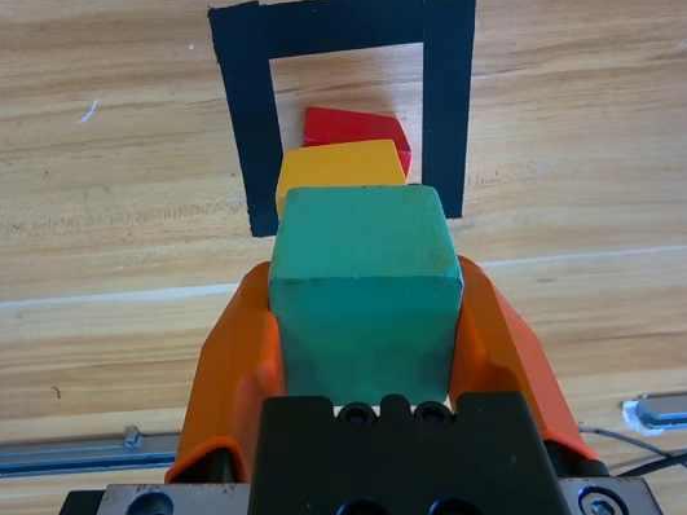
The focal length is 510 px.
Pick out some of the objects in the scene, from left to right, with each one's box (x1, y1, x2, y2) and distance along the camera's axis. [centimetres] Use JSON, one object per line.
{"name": "yellow block", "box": [276, 140, 405, 217], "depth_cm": 16.4}
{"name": "red block", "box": [304, 106, 411, 176], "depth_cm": 20.5}

